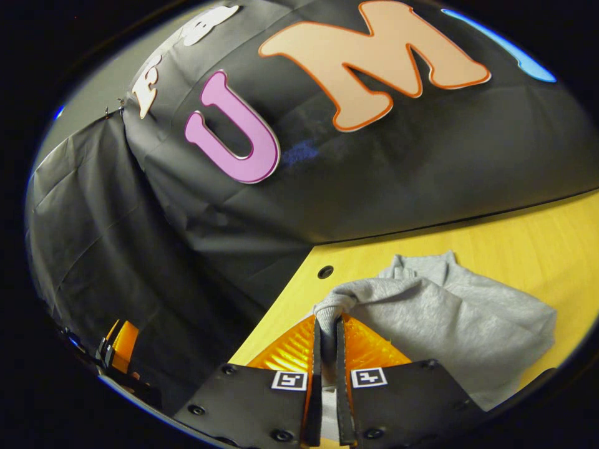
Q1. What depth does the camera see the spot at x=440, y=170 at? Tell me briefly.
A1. The spot at x=440, y=170 sits about 30.7 cm away.

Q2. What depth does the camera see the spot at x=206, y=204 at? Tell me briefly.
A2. The spot at x=206, y=204 sits about 66.7 cm away.

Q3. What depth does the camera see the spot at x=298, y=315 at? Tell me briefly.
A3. The spot at x=298, y=315 sits about 47.2 cm away.

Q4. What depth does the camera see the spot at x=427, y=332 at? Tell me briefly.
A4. The spot at x=427, y=332 sits about 12.8 cm away.

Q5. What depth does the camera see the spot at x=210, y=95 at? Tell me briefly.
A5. The spot at x=210, y=95 sits about 36.7 cm away.

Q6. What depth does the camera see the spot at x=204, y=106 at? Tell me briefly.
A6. The spot at x=204, y=106 sits about 39.6 cm away.

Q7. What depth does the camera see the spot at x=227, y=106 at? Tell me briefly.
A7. I'd say 37.9 cm.

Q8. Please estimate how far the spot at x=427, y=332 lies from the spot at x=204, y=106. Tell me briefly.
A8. It's about 64.9 cm.

